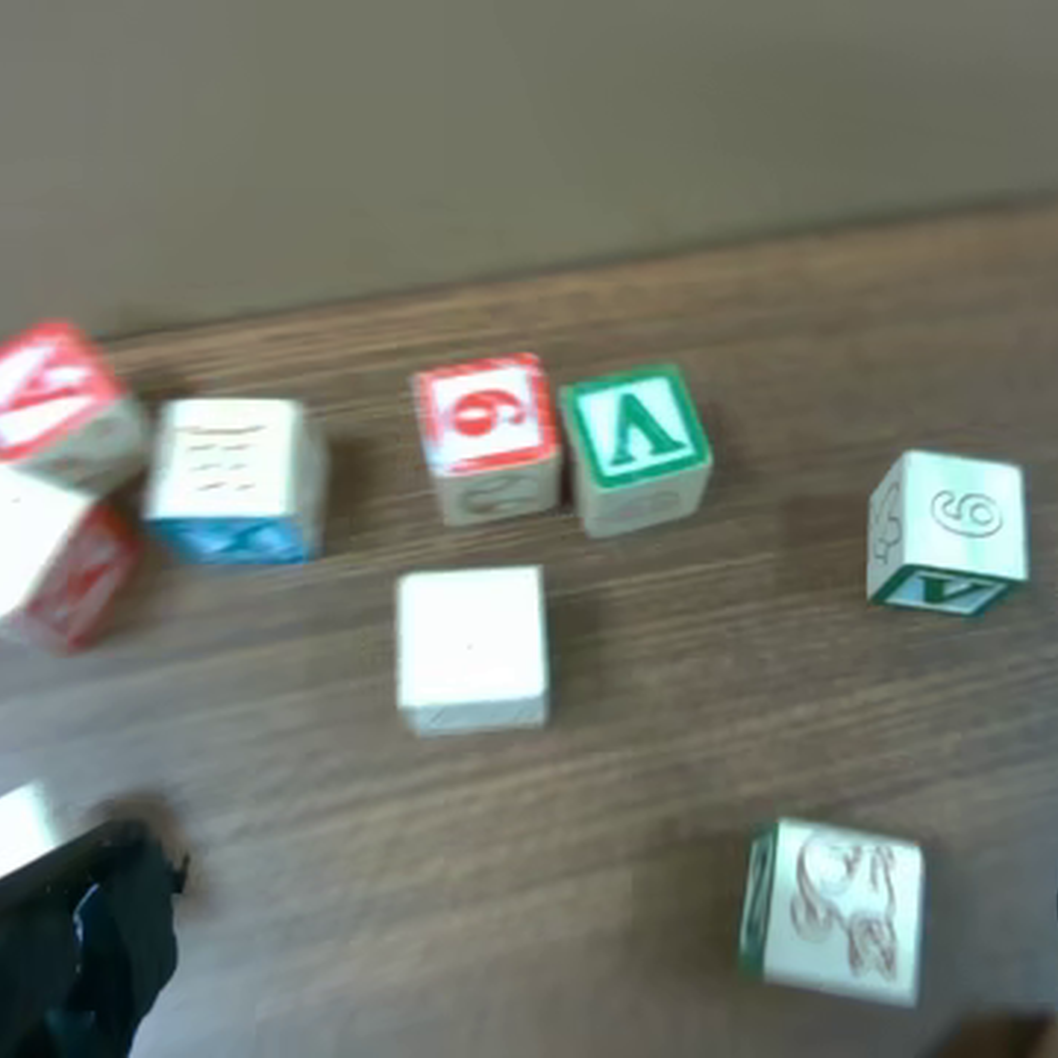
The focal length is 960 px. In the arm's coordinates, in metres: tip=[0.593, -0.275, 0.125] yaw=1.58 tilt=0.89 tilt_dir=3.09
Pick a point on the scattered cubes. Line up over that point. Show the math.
Scattered cubes: at (480, 645)
Going straight down, the gripper lands at: (587, 927)
Error right in the picture ≈ -0.026 m
Error up in the picture ≈ 0.056 m
Picture right, in the arm's axes = (cos(yaw), sin(yaw)) = (cos(1.58), sin(1.58)) = (-0.009, 1.000)
Picture up, in the arm's axes = (-sin(yaw), cos(yaw)) = (-1.000, -0.009)
Move = error right × picture right + error up × picture up = -0.026 × (-0.009, 1.000) + 0.056 × (-1.000, -0.009) = (-0.056, -0.027) m
Goal = tip + move = (0.593, -0.275) + (-0.056, -0.027) = (0.537, -0.302) m
Length of the move = √((-0.056)² + (-0.027)²) = 0.062 m
Lined up already (within 0.02 m)? 0.062 ≥ 0.02, so no
